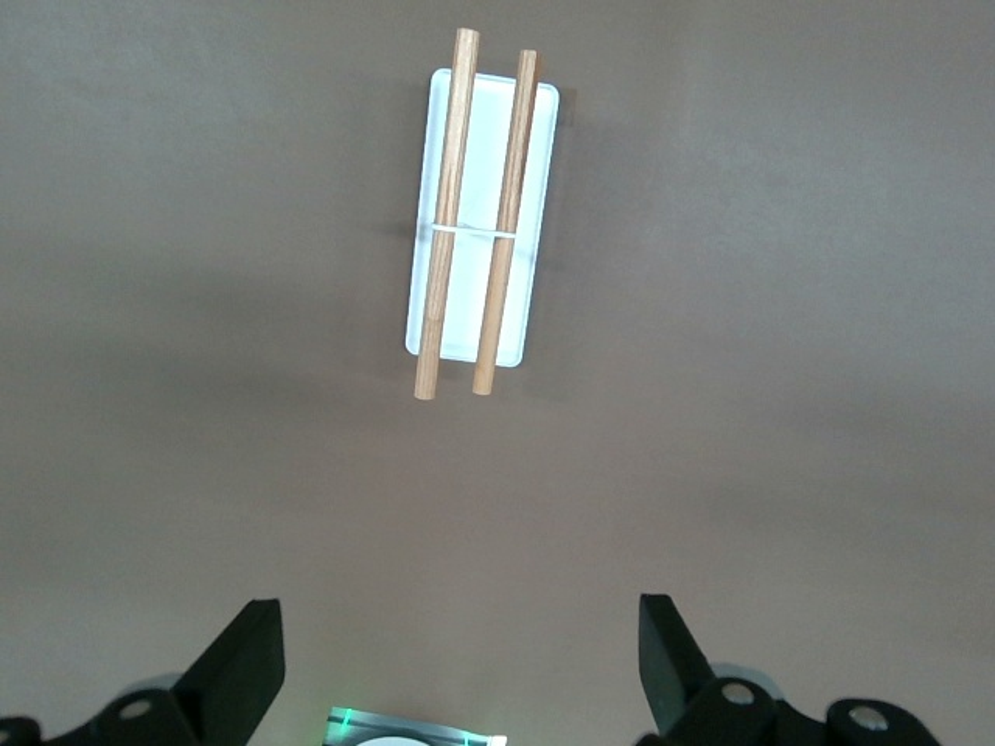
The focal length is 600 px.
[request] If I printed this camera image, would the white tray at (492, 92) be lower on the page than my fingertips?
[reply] no
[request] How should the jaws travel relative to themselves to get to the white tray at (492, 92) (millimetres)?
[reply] right: 1 millimetre / up: 268 millimetres / forward: 353 millimetres
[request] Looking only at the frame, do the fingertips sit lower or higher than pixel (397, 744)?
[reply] higher
